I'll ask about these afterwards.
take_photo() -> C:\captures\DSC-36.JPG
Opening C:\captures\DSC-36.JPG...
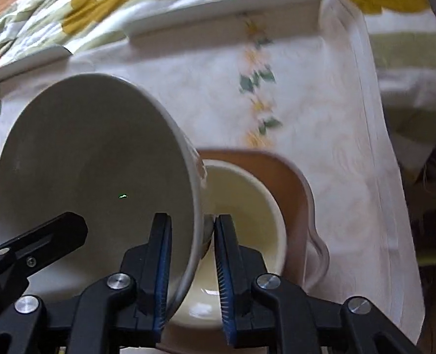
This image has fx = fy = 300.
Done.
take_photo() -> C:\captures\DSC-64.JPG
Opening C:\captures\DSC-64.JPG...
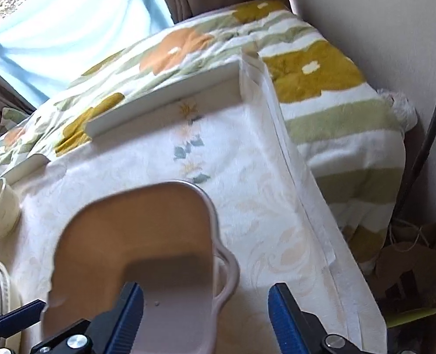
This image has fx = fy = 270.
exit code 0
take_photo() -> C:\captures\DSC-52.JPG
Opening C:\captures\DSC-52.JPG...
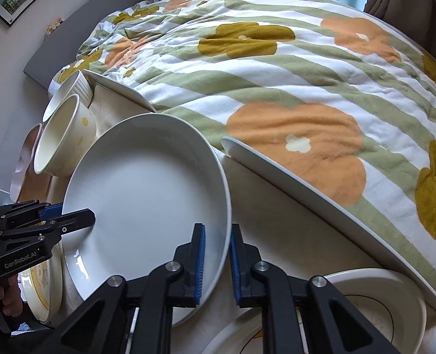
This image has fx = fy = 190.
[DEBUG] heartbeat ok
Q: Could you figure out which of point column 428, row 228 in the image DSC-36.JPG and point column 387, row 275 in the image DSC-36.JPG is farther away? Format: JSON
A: {"estimate": "point column 428, row 228 in the image DSC-36.JPG"}
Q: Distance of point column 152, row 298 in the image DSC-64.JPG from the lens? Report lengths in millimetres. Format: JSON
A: {"estimate_mm": 214}
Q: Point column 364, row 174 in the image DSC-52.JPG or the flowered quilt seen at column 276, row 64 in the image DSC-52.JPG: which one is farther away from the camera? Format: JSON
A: {"estimate": "flowered quilt seen at column 276, row 64 in the image DSC-52.JPG"}
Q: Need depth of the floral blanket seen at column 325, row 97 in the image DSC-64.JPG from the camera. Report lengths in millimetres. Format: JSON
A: {"estimate_mm": 543}
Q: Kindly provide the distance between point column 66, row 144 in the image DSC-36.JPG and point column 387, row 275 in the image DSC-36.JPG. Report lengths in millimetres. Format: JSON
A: {"estimate_mm": 258}
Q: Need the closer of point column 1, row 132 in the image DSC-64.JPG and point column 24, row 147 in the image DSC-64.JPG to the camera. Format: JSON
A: {"estimate": "point column 24, row 147 in the image DSC-64.JPG"}
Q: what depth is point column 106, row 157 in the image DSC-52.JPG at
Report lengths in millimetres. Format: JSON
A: {"estimate_mm": 167}
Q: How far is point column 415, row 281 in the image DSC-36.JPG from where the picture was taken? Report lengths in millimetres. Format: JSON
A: {"estimate_mm": 195}
